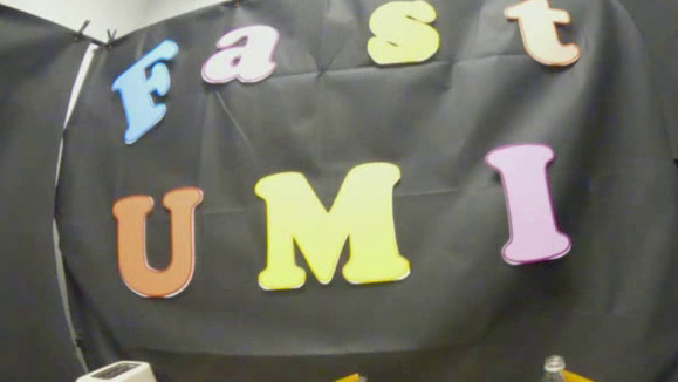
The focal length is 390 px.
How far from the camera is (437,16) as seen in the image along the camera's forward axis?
1.02 m

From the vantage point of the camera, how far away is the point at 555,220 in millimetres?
769

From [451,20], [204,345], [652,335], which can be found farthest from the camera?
[451,20]

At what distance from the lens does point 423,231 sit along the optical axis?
2.809 feet

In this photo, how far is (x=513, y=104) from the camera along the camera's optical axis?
0.88m

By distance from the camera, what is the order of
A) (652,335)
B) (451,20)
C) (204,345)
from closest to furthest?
(652,335) < (204,345) < (451,20)

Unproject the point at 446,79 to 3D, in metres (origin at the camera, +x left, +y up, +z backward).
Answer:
(-0.273, 0.352, -0.958)

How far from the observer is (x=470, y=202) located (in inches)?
33.11

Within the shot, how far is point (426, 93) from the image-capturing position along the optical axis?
37.58 inches

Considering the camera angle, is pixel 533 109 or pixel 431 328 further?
pixel 533 109

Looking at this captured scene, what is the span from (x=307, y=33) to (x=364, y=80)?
0.957 feet

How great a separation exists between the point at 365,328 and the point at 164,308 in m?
0.57

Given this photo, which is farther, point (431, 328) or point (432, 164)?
point (432, 164)

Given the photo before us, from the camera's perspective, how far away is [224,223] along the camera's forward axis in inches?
37.80

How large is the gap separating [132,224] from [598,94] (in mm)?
1392

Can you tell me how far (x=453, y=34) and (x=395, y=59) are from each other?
197mm

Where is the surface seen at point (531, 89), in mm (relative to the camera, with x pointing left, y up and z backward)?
(-490, 325, -881)

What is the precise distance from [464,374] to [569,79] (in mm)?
918

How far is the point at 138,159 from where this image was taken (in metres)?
1.08

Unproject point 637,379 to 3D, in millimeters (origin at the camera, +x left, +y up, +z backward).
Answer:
(-712, -533, -600)

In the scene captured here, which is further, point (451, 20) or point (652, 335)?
point (451, 20)

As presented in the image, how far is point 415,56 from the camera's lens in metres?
1.00

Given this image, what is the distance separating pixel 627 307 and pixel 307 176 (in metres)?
0.89
